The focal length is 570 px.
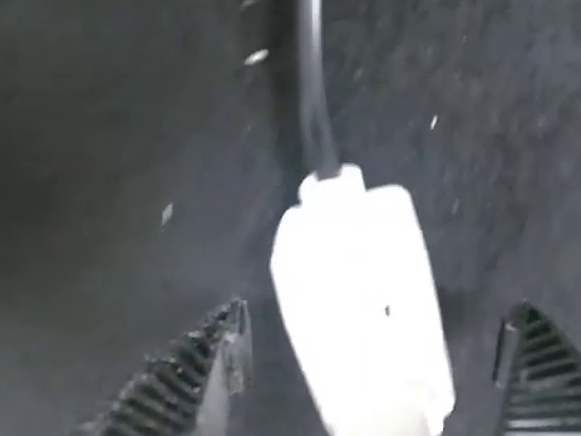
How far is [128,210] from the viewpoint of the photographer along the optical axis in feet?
0.410

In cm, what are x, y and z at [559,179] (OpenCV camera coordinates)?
(5.7, -0.8, 12.1)

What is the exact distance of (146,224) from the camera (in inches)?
4.97

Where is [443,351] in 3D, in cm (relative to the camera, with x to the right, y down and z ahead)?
(3.3, 2.9, 12.1)

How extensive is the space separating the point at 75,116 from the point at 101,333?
0.175 feet

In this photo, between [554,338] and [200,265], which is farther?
[200,265]

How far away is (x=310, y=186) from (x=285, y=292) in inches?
0.90

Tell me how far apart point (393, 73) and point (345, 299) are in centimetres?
4.6

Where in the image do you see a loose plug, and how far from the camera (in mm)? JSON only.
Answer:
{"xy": [359, 275], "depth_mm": 116}

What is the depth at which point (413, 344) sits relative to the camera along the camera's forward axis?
116mm

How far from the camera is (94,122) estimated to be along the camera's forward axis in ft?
0.385

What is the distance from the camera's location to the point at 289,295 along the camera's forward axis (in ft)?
0.390

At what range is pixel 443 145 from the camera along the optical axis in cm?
11.9

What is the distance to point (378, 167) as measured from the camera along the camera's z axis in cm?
12.1

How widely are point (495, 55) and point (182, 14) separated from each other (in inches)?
2.37

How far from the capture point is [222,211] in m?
0.125
